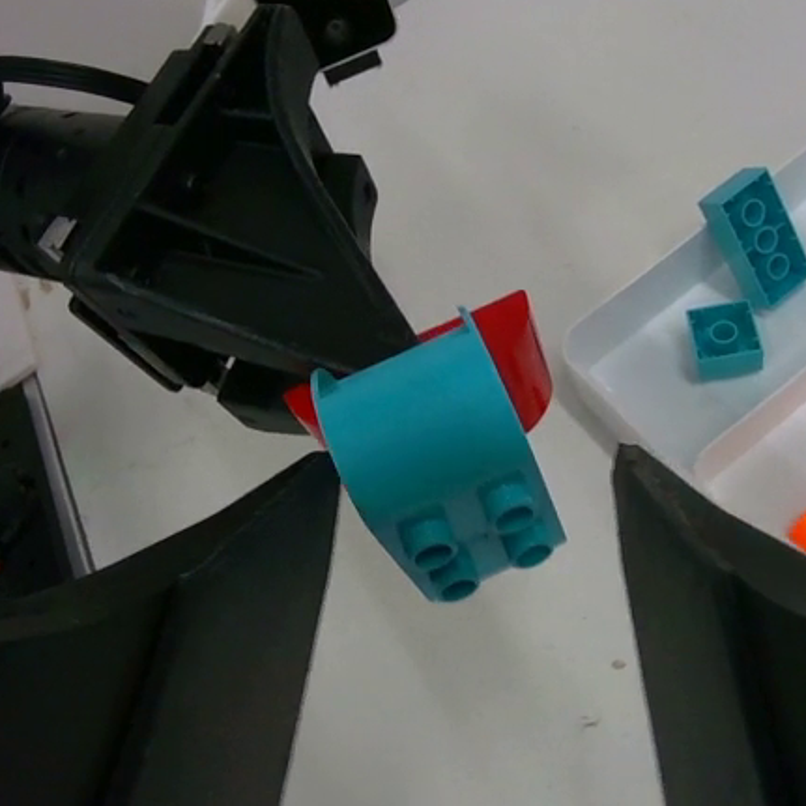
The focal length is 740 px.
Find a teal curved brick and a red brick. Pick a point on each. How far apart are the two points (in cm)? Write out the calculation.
Teal curved brick: at (442, 449), depth ~ 12.5 cm
Red brick: at (526, 356), depth ~ 17.5 cm
Gap across the image ~ 2.3 cm
Depth gap = 17.5 - 12.5 = 5.0 cm
Straight-line distance = sqrt(gap across the image**2 + depth gap**2) = sqrt(2.3**2 + 5.0**2) = 5.5 cm
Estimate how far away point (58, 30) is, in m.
0.575
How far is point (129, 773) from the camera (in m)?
0.065
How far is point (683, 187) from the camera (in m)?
0.445
